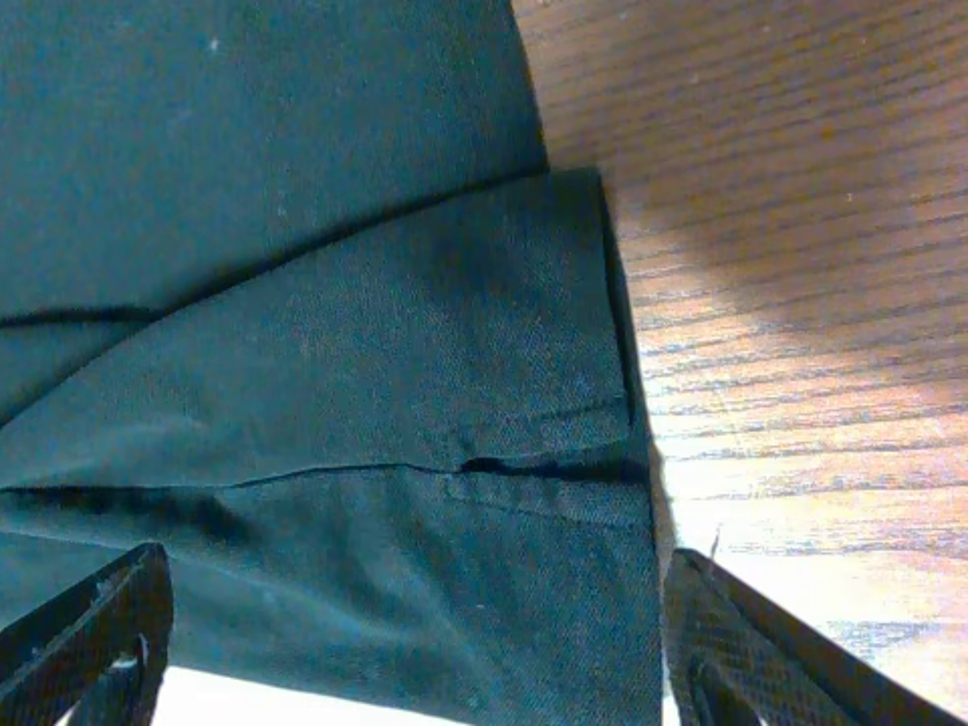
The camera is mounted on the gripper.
The approach-axis offset between the TCP and the black cloth at (x=162, y=325) is 11.2 cm.
Measured sideways from the fingers, the position of the black cloth at (x=162, y=325) is 7.8 cm to the left.
